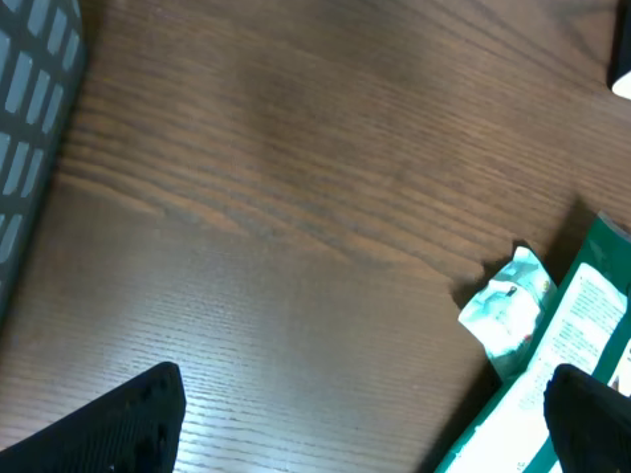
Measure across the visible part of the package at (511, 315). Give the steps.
Actual size: about 7.4 cm
Opposite edges: (485, 346), (548, 274)
Size in pixels = sqrt((548 - 485)^2 + (346 - 274)^2) = 96 px
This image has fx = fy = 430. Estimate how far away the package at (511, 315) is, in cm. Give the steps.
Distance from the camera = focal length * actual size / size in pixels = 430 * 7.4 / 96 = 33.1 cm
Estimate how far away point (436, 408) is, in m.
0.337
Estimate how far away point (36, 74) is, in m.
0.200
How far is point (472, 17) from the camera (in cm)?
34.8
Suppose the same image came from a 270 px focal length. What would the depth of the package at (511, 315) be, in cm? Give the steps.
Distance from the camera = focal length * actual size / size in pixels = 270 * 7.4 / 96 = 20.8 cm
